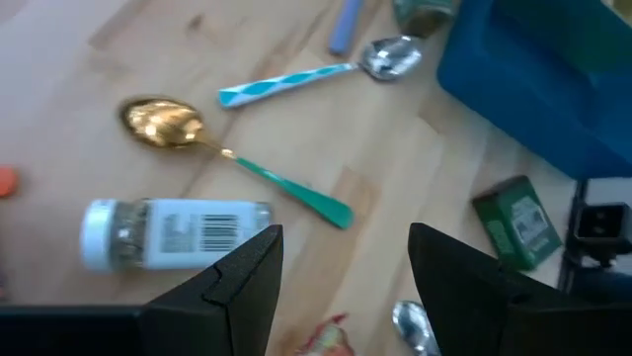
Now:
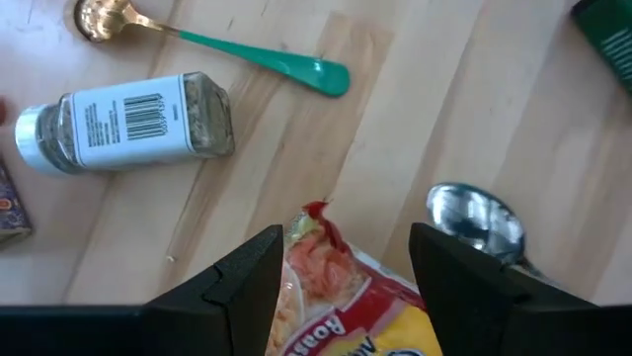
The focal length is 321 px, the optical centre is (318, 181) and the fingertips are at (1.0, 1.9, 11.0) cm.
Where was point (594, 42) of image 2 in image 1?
[483, 221]
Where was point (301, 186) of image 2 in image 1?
[311, 297]
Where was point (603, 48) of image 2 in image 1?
[487, 226]
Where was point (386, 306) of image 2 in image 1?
out of view
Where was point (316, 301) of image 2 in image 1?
out of view
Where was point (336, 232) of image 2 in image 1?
[346, 337]
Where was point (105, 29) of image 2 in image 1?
[159, 134]
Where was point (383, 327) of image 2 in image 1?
out of view
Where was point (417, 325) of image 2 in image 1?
out of view
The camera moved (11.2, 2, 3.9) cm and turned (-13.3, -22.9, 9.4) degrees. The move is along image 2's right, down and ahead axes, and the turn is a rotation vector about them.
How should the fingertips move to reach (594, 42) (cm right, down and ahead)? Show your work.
In image 1: (483, 221)
Lens distortion: small
Without the rotation = (483, 221) rotated by (13.3, 22.9, -9.4) degrees = (704, 94)
Disparity in x = 704 - 594 = 110 px
Pixels from centre = 704 - 318 = 386 px
Depth = (focal length * move right - pixels from centre * move ahead) / disparity = (321 * 11.2 - 386 * 3.9) / 110 = (3595.2 - 1505.4) / 110 = 2089.8 / 110 = 19.0 cm
Right of the camera ~ 16.6 cm
Down from the camera ~ -8.3 cm
Offset = (right, down, depth) - fingertips = (16.6, -8.3, 19.0) - (1.0, 1.9, 11.0) = (15.6, -10.2, 8.0) cm
Between the fingers? no
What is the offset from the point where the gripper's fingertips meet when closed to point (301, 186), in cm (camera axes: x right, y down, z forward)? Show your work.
In image 1: (311, 297)
Lens distortion: small
Without the rotation = (311, 297) rotated by (13.3, 22.9, -9.4) degrees = (456, 212)
Disparity in x = 456 - 301 = 155 px
Pixels from centre = 456 - 318 = 138 px
Depth = (focal length * move right - pixels from centre * move ahead) / disparity = (321 * 11.2 - 138 * 3.9) / 155 = (3595.2 - 538.2) / 155 = 3057 / 155 = 19.7 cm
Right of the camera = (x - centre x) * depth / focal length = (301 - 318) * 19.7 / 321 = -1.0 cm
Down from the camera = (y - centre y) * depth / focal length = (186 - 181) * 19.7 / 321 = 0.3 cm
Offset = (right, down, depth) - fingertips = (-1.0, 0.3, 19.7) - (1.0, 1.9, 11.0) = (-2.0, -1.6, 8.7) cm
Between the fingers? no
